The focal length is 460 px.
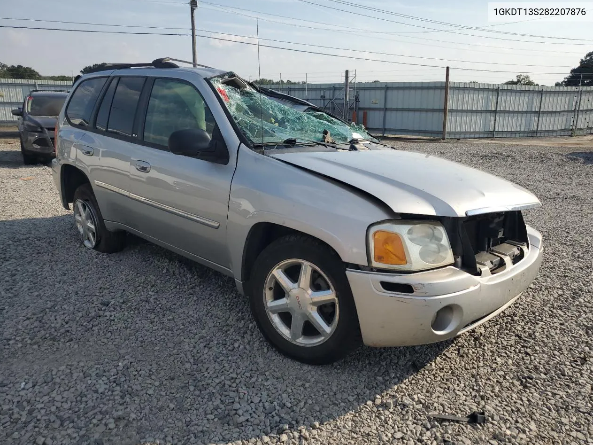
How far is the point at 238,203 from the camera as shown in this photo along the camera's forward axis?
2.98 m

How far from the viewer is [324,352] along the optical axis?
105 inches

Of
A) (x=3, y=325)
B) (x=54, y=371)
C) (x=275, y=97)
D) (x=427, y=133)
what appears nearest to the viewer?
(x=54, y=371)

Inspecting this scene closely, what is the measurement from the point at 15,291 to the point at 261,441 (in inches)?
109

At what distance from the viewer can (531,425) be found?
233 cm

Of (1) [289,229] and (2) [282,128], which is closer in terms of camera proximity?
(1) [289,229]

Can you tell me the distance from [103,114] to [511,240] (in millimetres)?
3665

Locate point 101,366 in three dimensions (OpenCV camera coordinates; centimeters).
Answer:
(-118, 87, 279)

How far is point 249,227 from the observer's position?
2948 mm

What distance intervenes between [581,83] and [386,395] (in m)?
26.6

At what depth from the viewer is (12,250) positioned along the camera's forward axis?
4817 mm

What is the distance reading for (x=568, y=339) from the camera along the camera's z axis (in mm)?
3158

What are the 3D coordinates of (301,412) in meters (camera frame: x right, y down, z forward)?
(0.02, 1.00, 2.42)

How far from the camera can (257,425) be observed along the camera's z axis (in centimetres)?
233

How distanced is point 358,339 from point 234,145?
1.49 meters

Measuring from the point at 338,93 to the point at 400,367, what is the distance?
2183 cm

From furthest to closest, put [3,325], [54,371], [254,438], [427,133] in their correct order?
[427,133] → [3,325] → [54,371] → [254,438]

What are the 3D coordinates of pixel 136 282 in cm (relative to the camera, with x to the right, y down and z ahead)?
(-140, 52, 403)

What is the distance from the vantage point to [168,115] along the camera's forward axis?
3645 mm

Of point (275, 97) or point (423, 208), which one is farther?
point (275, 97)

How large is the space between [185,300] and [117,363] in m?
0.94

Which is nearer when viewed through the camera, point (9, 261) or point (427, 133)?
point (9, 261)

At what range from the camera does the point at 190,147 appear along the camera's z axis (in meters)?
2.98
